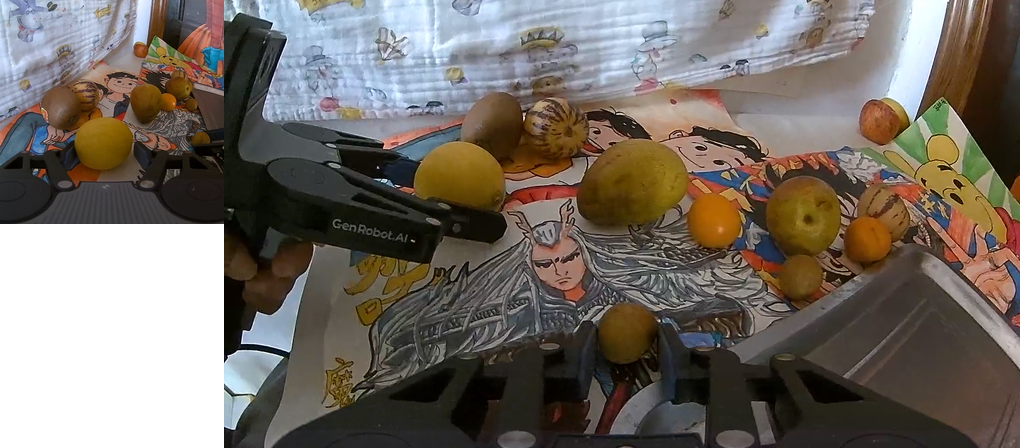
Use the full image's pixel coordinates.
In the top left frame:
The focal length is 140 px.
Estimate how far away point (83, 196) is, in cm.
5.0
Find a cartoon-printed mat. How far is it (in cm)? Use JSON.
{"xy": [118, 80], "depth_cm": 34.1}
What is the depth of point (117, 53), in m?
0.49
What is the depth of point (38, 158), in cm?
8.7
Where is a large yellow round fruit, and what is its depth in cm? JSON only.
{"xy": [103, 143], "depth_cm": 12.1}
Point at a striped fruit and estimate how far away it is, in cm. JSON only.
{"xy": [87, 96], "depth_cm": 20.0}
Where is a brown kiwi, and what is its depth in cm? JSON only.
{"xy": [60, 108], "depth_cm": 16.7}
